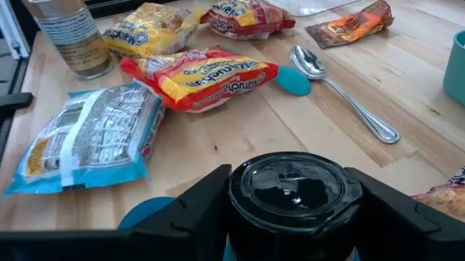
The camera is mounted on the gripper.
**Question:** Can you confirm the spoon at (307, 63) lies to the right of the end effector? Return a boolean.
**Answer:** True

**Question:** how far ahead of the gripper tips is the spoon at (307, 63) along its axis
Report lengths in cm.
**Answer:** About 25.2 centimetres.

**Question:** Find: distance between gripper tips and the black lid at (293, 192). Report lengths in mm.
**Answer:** About 25 millimetres.

